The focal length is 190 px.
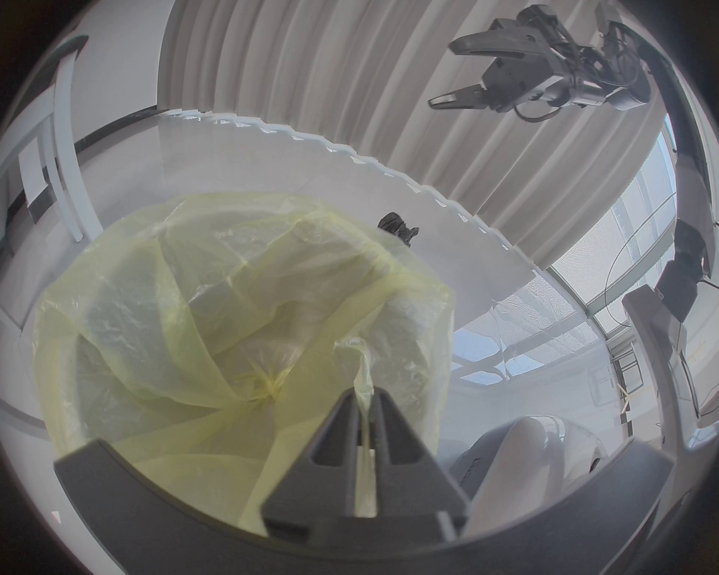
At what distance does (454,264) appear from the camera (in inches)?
26.96

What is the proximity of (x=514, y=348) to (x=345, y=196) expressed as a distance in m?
0.818

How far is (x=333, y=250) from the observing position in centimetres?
14.0

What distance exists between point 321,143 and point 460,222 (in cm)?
94.8

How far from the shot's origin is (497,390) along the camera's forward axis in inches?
16.43

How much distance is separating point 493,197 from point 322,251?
1339 mm

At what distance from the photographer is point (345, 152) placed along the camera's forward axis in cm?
101.8

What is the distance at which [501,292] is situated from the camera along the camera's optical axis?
2.363 feet

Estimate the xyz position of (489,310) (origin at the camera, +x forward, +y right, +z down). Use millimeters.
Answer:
(605, 458, 77)

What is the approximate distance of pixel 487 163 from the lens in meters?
0.872

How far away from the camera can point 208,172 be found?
50.7cm

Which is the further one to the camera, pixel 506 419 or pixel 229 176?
pixel 229 176

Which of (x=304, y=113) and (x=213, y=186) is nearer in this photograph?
(x=213, y=186)

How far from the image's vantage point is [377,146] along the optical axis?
3.173ft

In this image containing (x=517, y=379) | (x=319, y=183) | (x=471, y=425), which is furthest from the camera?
(x=319, y=183)

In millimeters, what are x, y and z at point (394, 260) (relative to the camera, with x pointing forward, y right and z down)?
(138, 25, -21)

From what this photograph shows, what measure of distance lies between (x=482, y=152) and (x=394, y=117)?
51.6cm

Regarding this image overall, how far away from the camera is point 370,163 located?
102.8cm

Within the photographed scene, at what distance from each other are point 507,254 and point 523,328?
0.639 metres

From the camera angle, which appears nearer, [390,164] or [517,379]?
[517,379]

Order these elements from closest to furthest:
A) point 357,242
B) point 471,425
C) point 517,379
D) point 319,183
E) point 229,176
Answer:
point 357,242, point 471,425, point 517,379, point 229,176, point 319,183

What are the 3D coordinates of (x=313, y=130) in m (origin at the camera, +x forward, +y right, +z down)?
(0.956, -0.279, -0.962)

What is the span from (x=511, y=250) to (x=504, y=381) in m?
1.127
